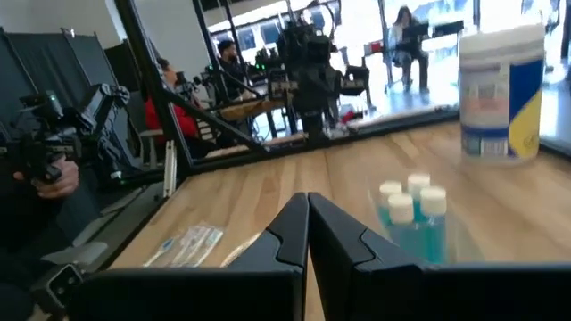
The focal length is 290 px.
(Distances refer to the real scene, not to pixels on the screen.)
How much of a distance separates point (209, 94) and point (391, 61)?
3.021 metres

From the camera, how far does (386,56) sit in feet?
13.259

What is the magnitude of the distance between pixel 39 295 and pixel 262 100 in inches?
57.75

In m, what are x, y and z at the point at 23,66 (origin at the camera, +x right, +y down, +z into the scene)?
(-2.189, -0.773, 2.429)

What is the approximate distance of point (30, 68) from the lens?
2490mm

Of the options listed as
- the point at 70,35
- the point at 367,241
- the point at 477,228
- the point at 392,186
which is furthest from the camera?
the point at 70,35

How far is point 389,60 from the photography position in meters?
4.027

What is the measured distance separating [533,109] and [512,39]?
4.32 inches

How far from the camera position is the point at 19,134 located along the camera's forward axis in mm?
572

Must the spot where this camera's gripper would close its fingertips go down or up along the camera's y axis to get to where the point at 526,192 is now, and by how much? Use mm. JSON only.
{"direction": "down", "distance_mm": 28}

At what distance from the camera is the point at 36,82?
8.226 feet

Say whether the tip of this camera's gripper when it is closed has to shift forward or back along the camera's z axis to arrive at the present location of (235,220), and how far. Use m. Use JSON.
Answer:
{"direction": "forward", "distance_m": 0.399}

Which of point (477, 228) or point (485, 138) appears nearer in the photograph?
point (477, 228)

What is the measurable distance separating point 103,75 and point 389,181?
370.2 cm

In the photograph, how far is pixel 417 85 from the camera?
13.474ft

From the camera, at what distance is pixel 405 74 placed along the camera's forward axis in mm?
4063

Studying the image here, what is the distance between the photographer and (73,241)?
2.566 meters

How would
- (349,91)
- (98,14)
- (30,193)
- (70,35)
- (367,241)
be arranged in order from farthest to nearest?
(98,14) > (70,35) > (30,193) > (349,91) > (367,241)

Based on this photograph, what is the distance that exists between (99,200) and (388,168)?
3.203 meters

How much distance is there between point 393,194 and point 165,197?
1.841ft

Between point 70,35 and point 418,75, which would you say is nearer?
point 70,35

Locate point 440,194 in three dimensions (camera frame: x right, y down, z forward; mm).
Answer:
(148, 35, 274)

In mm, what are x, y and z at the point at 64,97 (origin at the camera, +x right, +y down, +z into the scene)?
(-2088, -578, 2749)

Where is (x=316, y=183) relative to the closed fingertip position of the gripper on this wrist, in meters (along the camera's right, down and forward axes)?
(0.053, 0.030, 0.464)

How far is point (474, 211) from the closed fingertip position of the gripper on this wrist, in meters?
0.368

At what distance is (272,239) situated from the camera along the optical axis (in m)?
0.069

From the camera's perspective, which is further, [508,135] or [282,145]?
[282,145]
